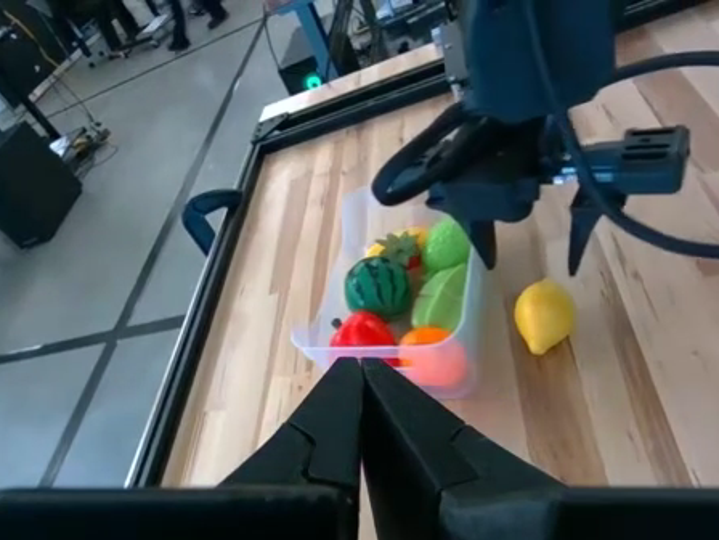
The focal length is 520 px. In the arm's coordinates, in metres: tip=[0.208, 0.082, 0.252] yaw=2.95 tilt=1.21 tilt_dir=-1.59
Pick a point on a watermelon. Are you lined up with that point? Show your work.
Watermelon: at (377, 291)
Spot straight below the gripper: below the image
Error right in the image ≈ -0.057 m
Error up in the image ≈ 0.267 m
Image right, in the arm's axes = (cos(yaw), sin(yaw)) = (cos(2.95), sin(2.95)) = (-0.982, 0.190)
Image up, in the arm's axes = (-sin(yaw), cos(yaw)) = (-0.190, -0.982)
Move = error right × image right + error up × image up = -0.057 × (-0.982, 0.190) + 0.267 × (-0.190, -0.982) = (0.005, -0.273) m
New position = tip + move = (0.208, 0.082) + (0.005, -0.273) = (0.213, -0.191) m
Length of the move = √(0.005² + (-0.273)²) = 0.273 m
Lined up (within 0.02 m)? 0.273 ≥ 0.02, so no
